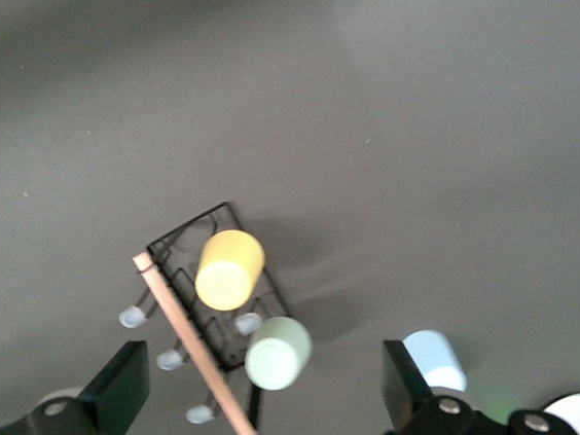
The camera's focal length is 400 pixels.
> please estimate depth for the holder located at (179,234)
0.556 m.
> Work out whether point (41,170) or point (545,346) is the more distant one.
Point (545,346).
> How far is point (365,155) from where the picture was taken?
0.539 m.
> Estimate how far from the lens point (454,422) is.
0.099 m.
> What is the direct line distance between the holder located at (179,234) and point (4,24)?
0.344 m.
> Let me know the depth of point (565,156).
0.547 m.
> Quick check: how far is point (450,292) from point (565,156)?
0.243 m.
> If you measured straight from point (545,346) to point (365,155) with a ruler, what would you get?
0.410 m.
